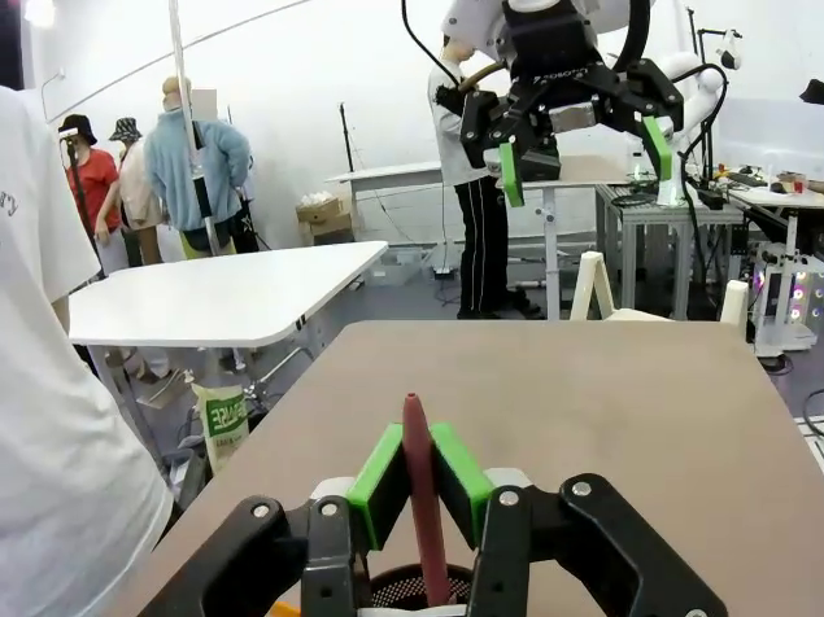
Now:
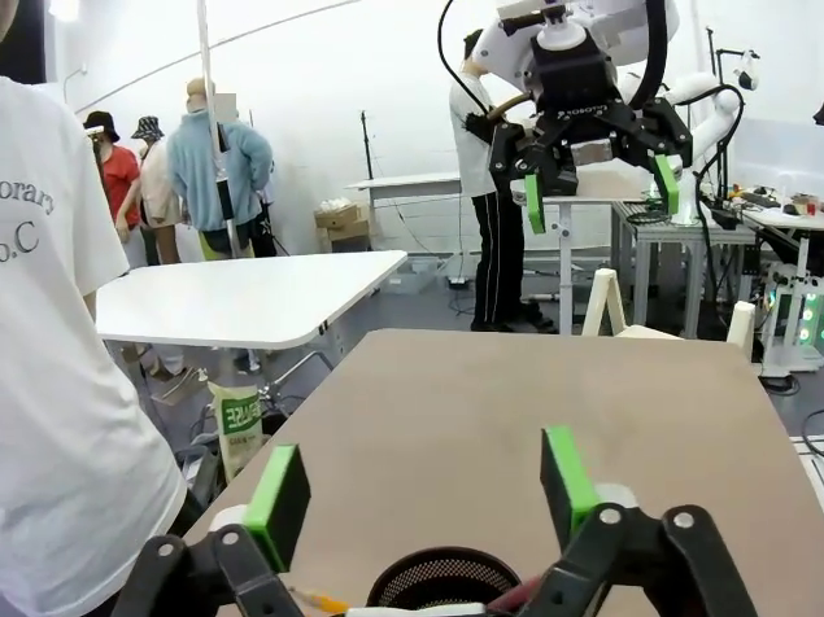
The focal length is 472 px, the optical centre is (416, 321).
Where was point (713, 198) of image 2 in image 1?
[698, 179]
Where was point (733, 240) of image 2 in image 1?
[720, 220]
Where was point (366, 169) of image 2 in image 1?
[347, 161]
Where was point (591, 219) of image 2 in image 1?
[575, 204]
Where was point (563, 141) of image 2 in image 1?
[541, 107]
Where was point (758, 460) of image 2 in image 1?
[763, 447]
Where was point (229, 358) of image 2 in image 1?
[214, 358]
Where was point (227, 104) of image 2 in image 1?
[208, 101]
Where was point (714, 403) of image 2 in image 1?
[712, 387]
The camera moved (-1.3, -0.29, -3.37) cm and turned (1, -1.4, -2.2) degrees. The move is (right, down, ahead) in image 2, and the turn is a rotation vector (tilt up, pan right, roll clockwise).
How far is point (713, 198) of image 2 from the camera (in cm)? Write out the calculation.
Same point in image 1: (698, 179)
Lens distortion: too large to triangulate
Estimated depth ≈ 235.0 cm
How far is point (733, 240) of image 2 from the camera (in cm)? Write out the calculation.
Same point in image 1: (720, 220)
Lens distortion: too large to triangulate
Estimated depth ≈ 183.5 cm
